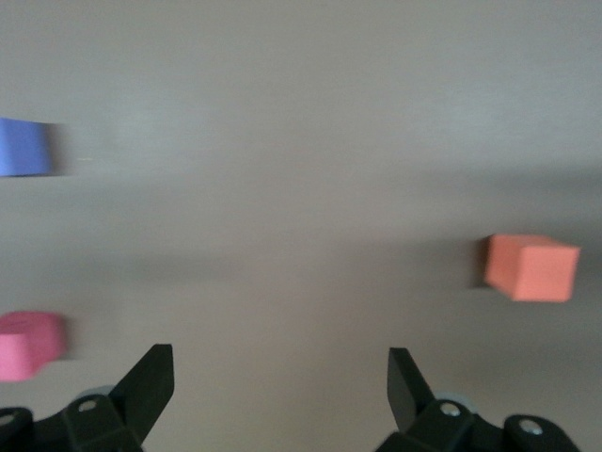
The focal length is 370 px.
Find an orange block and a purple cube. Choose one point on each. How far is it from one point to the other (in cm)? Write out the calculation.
Orange block: at (531, 267), depth ~ 38.7 cm
Purple cube: at (23, 147), depth ~ 39.2 cm
Offset in the image plane ~ 56.4 cm
Depth offset = 39.2 - 38.7 = 0.5 cm
Total distance = sqrt(offset in the image plane**2 + depth offset**2) = sqrt(56.4**2 + 0.5**2) = 56.4 cm
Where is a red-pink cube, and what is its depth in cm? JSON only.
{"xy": [28, 344], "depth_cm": 42.2}
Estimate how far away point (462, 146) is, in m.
0.419
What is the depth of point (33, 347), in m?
0.430
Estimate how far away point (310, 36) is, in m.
0.399
